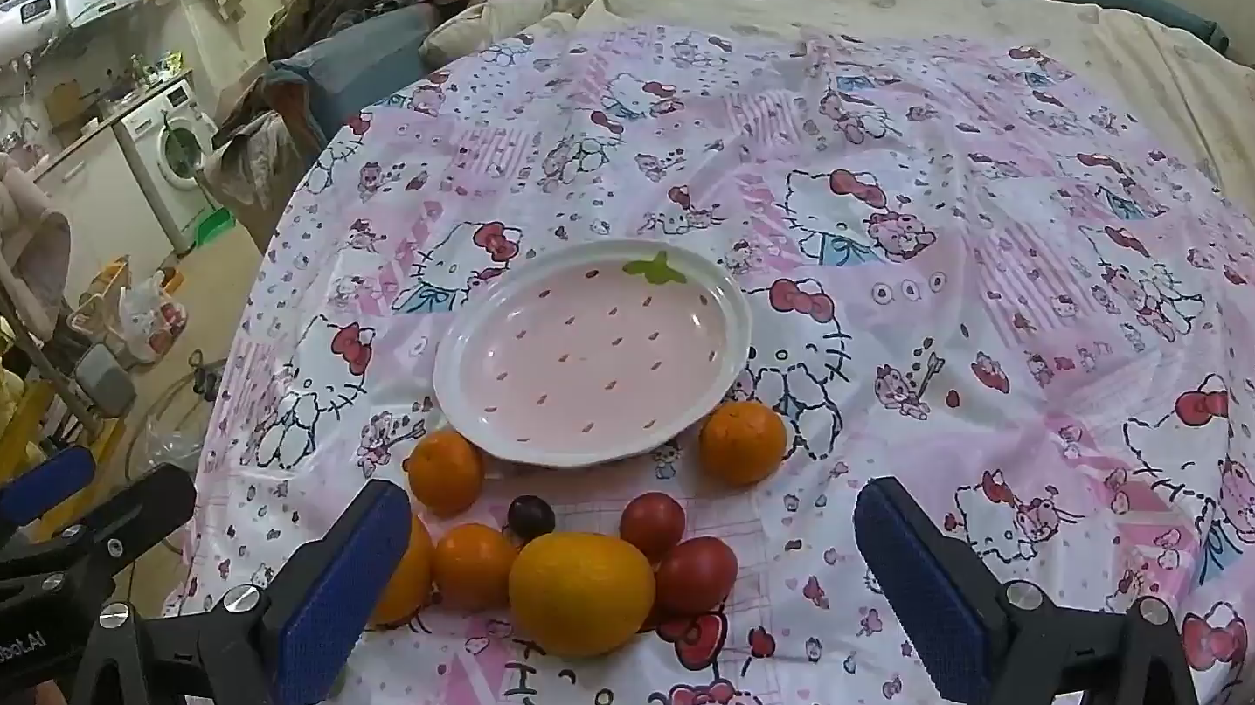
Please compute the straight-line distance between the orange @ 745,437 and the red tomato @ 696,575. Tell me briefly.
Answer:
I'd say 2.9 inches.
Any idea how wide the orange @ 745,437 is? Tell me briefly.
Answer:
Something like 1.7 inches.
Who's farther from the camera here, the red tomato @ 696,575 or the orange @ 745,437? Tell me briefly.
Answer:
The orange, I'd say.
